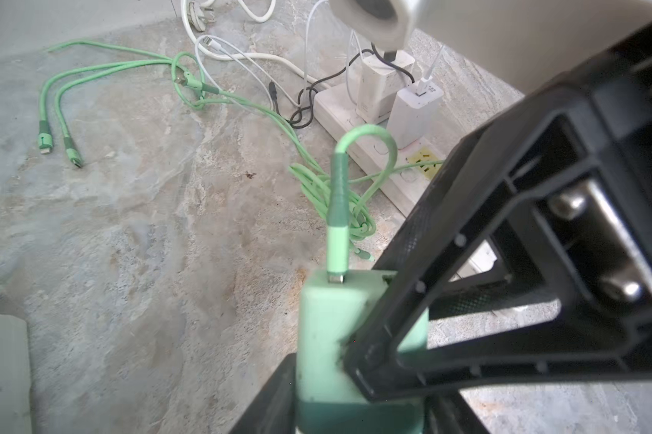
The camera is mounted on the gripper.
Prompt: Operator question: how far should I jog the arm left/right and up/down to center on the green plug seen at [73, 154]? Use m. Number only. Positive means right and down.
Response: -0.257, -0.031

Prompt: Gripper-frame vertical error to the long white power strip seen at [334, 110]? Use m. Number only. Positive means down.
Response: -0.057

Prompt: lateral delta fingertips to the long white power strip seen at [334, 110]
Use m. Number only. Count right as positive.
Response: -0.022

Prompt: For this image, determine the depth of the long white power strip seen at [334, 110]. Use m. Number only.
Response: 0.302

